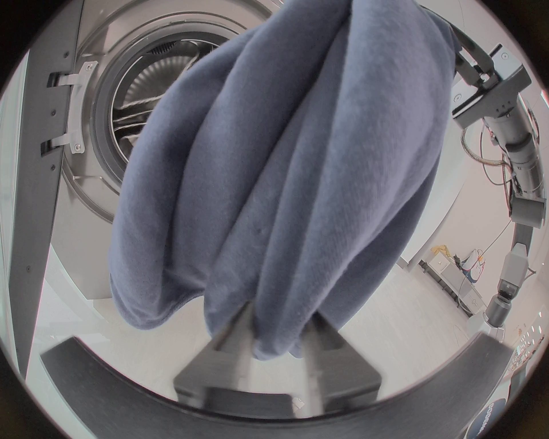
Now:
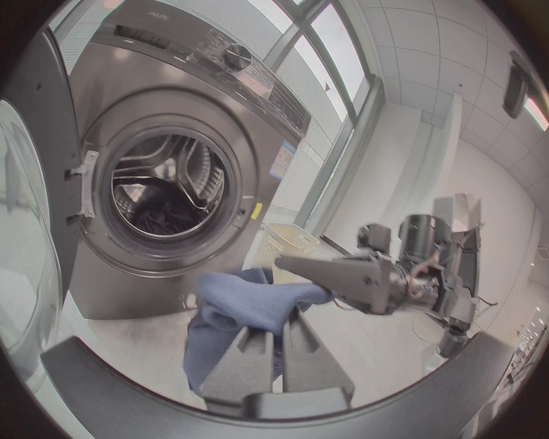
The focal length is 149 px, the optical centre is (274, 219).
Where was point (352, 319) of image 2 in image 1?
[380, 289]
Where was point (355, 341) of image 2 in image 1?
[385, 312]
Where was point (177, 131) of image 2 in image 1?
[206, 29]
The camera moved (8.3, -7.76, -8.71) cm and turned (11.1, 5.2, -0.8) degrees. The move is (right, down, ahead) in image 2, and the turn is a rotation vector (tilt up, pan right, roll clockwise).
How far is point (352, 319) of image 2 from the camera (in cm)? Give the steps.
Match in image 1: (380, 289)
Lens distortion: too large to triangulate
Depth ≈ 85.7 cm
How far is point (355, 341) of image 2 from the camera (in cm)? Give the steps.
Match in image 1: (385, 312)
Lens distortion: too large to triangulate
Depth ≈ 66.6 cm
